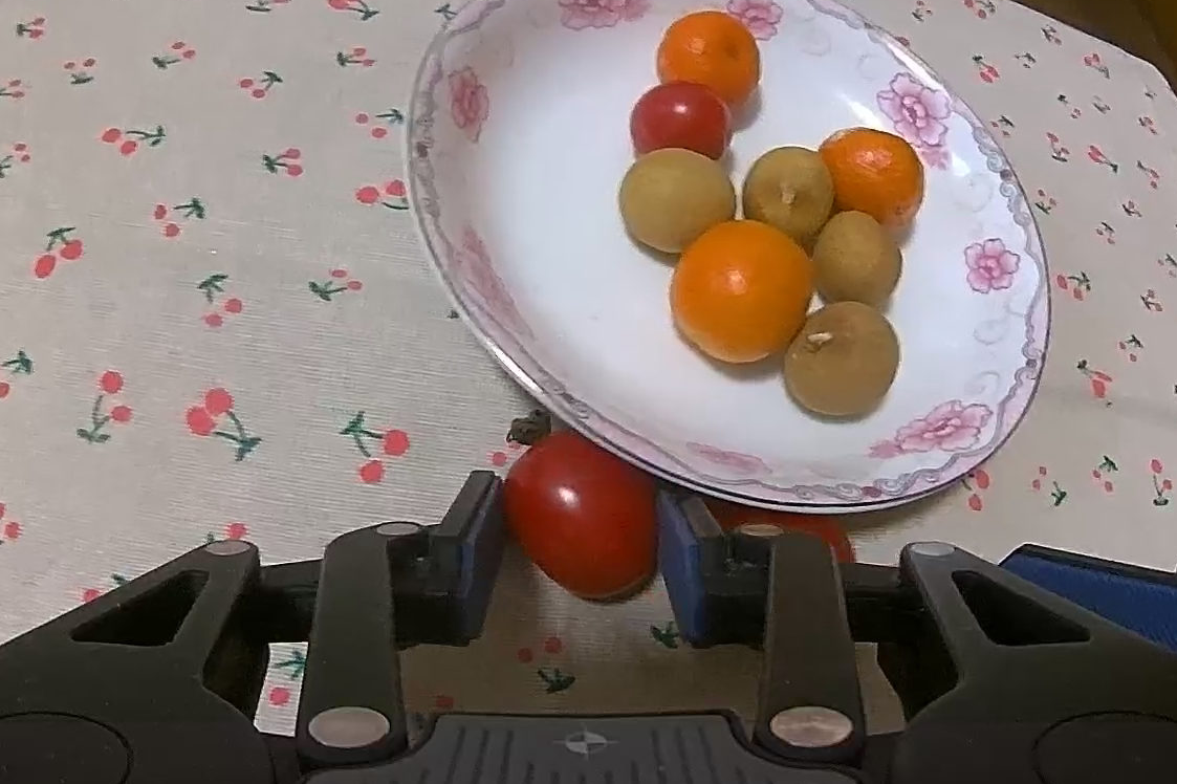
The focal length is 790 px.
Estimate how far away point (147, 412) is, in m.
0.16
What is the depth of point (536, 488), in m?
0.15
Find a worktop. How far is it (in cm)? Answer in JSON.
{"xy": [64, 289], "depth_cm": 17.0}
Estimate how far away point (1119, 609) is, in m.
0.13
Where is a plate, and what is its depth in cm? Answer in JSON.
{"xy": [473, 279], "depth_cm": 16.6}
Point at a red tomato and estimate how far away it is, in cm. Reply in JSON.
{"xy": [583, 517], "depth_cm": 14.6}
